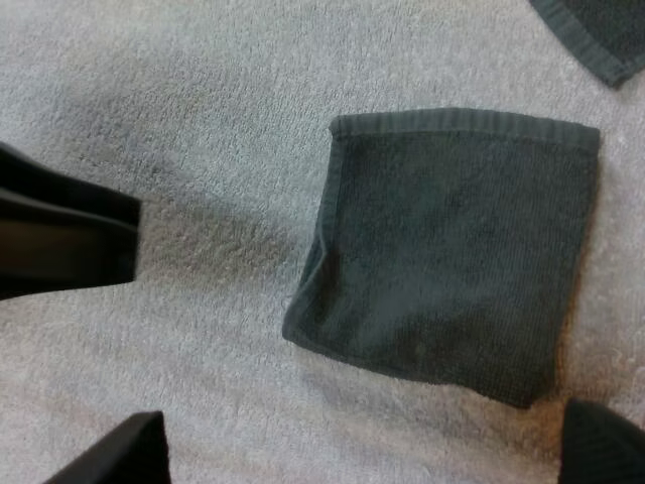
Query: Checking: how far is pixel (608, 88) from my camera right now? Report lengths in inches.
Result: Approximately 13.3 inches
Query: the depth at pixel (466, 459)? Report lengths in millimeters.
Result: Approximately 323 millimeters
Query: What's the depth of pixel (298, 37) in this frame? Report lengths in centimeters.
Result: Approximately 41.4 centimeters
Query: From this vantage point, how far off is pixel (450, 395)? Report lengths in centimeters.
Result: Approximately 33.2 centimeters
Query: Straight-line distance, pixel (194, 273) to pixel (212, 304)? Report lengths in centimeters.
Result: Approximately 2.5 centimeters
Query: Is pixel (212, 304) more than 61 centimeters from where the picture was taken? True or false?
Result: False
